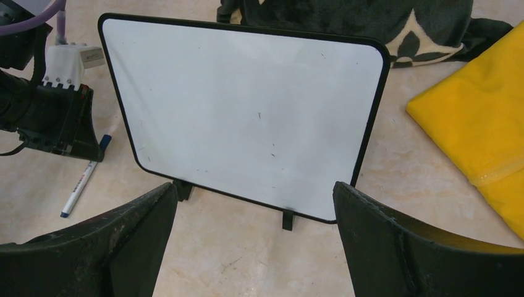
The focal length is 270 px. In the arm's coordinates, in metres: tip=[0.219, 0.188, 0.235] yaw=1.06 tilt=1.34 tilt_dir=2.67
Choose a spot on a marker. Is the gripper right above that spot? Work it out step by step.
Marker: at (75, 195)
Spot straight below the gripper: (283, 243)
Gap right in the picture ≈ -0.320 m
Gap up in the picture ≈ 0.073 m
Picture right, in the arm's axes = (cos(yaw), sin(yaw)) = (cos(1.06), sin(1.06)) = (0.489, 0.872)
Picture up, in the arm's axes = (-sin(yaw), cos(yaw)) = (-0.872, 0.489)
Move = gap right * picture right + gap up * picture up = -0.320 * (0.489, 0.872) + 0.073 * (-0.872, 0.489) = (-0.220, -0.243) m
Target = tip + move = (0.219, 0.188) + (-0.220, -0.243) = (-0.001, -0.055) m
Distance to move = sqrt((-0.220)^2 + (-0.243)^2) = 0.328 m
Lined up (within 0.02 m)? 0.328 >= 0.02, so no
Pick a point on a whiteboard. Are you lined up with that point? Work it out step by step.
Whiteboard: at (248, 100)
Spot straight below the gripper: (283, 243)
Gap right in the picture ≈ -0.021 m
Gap up in the picture ≈ 0.118 m
Picture right, in the arm's axes = (cos(yaw), sin(yaw)) = (cos(1.06), sin(1.06)) = (0.489, 0.872)
Picture up, in the arm's axes = (-sin(yaw), cos(yaw)) = (-0.872, 0.489)
Move = gap right * picture right + gap up * picture up = -0.021 * (0.489, 0.872) + 0.118 * (-0.872, 0.489) = (-0.113, 0.039) m
Target = tip + move = (0.219, 0.188) + (-0.113, 0.039) = (0.106, 0.227) m
Distance to move = sqrt((-0.113)^2 + 0.039^2) = 0.120 m
Lined up (within 0.02 m)? 0.120 >= 0.02, so no
